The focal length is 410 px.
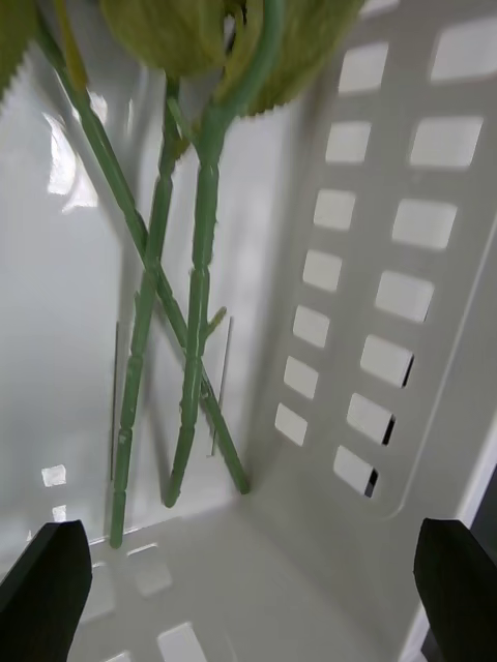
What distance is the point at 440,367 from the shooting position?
0.134 meters

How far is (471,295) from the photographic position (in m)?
0.125

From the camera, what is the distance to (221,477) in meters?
0.213

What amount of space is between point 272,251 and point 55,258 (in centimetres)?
9.0

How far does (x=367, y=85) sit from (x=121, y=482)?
184mm

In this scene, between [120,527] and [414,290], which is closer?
[414,290]

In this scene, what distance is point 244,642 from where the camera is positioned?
157 millimetres

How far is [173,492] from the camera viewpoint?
192 millimetres

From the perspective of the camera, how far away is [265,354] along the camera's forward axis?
198mm

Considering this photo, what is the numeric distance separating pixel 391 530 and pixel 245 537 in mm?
76

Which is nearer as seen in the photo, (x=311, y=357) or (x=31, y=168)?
(x=31, y=168)

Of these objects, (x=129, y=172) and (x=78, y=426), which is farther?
(x=78, y=426)

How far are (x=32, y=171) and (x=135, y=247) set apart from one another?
3.9 cm

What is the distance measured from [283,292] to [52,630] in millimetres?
142

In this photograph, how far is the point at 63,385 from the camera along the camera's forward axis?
0.149 m

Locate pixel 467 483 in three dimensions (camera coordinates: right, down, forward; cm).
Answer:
(7.3, 4.9, 13.1)

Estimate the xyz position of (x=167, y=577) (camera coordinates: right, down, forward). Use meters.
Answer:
(-0.033, 0.107, 0.176)

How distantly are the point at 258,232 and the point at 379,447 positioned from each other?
0.100 metres

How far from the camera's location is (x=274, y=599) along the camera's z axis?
174 millimetres

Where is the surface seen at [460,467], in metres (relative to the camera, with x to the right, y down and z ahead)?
(0.071, 0.044, 0.132)

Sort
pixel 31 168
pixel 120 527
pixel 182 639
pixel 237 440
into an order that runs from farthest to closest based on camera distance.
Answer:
pixel 237 440
pixel 120 527
pixel 182 639
pixel 31 168

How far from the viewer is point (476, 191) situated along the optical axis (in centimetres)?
12.1

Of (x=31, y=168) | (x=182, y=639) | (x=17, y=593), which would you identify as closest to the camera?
(x=17, y=593)
